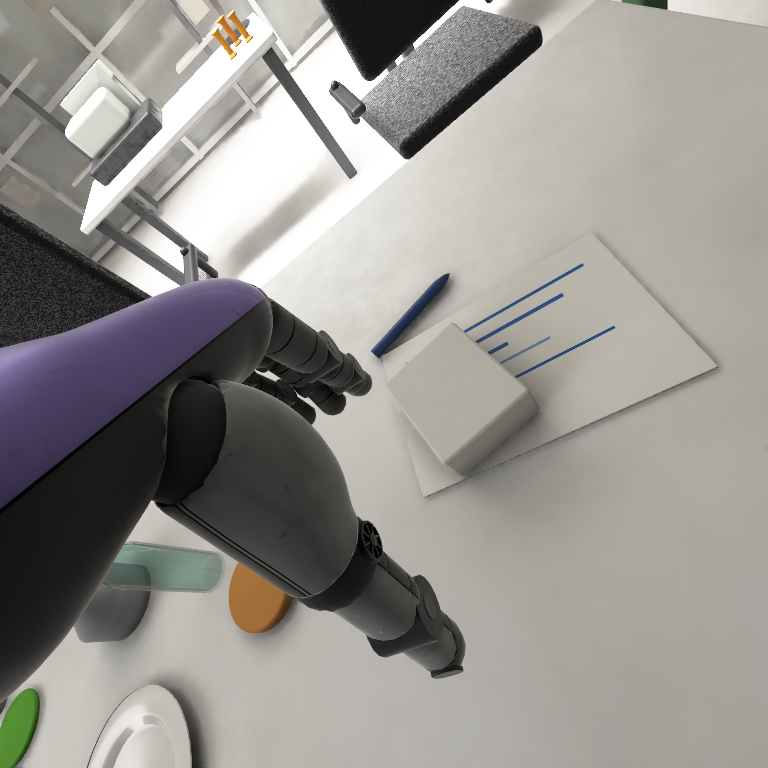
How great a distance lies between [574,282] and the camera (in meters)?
0.461

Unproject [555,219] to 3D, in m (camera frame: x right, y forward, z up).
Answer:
(0.218, 0.516, 0.209)

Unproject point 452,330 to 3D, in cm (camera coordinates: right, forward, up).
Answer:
(7.7, 45.8, 6.0)

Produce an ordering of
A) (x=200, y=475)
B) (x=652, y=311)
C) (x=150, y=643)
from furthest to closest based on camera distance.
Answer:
1. (x=150, y=643)
2. (x=652, y=311)
3. (x=200, y=475)

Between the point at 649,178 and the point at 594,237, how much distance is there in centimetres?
9.3

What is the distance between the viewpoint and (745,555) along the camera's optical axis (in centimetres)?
29.8

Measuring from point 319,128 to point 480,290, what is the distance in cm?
199.1

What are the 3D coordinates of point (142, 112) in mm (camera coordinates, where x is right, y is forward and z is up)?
(-1175, 1973, 1321)

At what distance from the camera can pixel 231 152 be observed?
11.770 feet

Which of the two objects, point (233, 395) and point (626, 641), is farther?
point (626, 641)

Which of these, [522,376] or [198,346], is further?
[522,376]

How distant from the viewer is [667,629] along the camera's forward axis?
0.992ft

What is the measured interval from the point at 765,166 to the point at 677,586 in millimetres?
419

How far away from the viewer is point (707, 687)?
280 mm

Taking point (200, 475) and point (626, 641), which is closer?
point (200, 475)

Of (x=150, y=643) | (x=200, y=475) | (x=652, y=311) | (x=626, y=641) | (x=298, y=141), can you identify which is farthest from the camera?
(x=298, y=141)

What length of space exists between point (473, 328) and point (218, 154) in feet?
13.712

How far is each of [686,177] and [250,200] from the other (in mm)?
2996

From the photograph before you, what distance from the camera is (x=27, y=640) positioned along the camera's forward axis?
0.252ft

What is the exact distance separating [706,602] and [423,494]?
0.809 ft

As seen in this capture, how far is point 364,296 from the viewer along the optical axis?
2.120ft

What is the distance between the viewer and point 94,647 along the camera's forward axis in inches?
24.50

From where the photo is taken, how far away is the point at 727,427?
0.335 m
